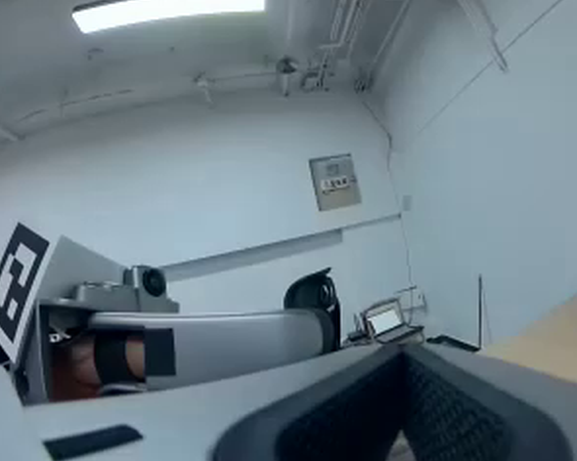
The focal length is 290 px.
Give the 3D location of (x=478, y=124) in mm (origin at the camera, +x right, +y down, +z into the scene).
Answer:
(1156, -683, 1515)

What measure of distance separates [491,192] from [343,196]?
1506 millimetres

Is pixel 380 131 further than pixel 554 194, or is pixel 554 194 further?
pixel 380 131

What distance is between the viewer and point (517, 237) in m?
1.40

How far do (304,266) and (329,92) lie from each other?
1.82 metres

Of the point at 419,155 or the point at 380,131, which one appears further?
the point at 380,131

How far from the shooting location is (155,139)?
287.0 cm

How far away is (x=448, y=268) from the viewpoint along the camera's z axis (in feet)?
7.37

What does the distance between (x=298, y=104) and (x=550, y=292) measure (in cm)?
277.1

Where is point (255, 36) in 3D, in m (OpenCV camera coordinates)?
(-0.390, -1.676, 2.394)

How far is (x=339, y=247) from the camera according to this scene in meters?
2.85

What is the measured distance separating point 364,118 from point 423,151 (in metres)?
0.92

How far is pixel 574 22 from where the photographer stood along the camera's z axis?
684 mm

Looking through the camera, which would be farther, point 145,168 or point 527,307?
point 145,168

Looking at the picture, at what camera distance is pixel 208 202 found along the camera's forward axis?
111.12 inches

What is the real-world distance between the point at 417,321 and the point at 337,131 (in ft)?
6.96

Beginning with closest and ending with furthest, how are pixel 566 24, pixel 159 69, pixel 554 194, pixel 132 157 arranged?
pixel 566 24
pixel 554 194
pixel 159 69
pixel 132 157

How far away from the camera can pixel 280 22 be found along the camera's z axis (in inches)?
88.69

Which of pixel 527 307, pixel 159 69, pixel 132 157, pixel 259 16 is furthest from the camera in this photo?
pixel 132 157

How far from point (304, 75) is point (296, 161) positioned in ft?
2.83

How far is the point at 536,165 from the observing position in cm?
113.4

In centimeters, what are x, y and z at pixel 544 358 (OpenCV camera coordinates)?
(68.7, 39.7, 59.6)

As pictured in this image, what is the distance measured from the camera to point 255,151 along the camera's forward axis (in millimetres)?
2877
